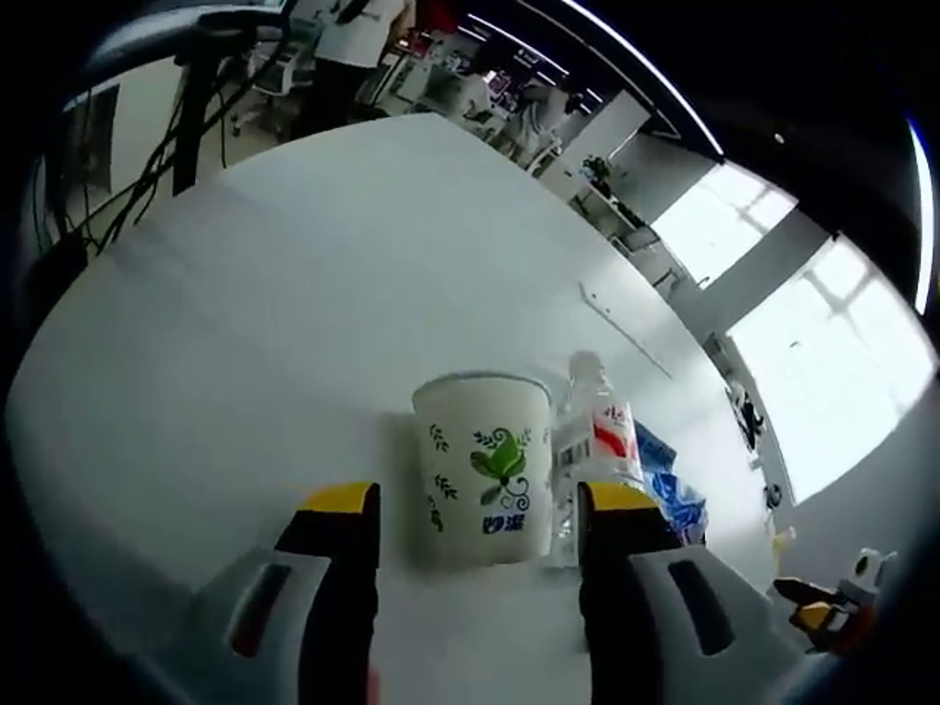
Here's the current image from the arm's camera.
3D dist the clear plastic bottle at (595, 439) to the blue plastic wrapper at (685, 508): 0.150 metres
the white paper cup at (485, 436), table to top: 0.071 metres
